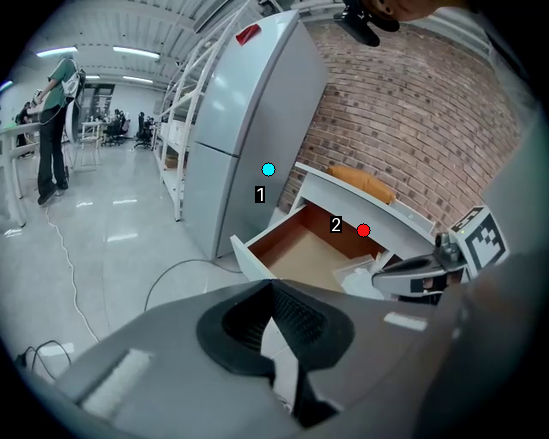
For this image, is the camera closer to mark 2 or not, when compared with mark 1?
Yes.
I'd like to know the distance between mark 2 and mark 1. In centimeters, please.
Approximately 59.0 centimeters.
